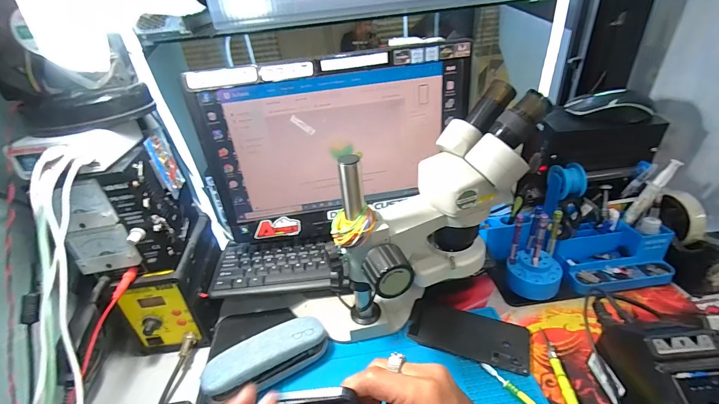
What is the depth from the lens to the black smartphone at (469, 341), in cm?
48.2
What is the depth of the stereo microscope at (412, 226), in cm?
44.8
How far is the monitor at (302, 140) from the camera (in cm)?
50.1
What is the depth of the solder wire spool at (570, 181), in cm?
53.2
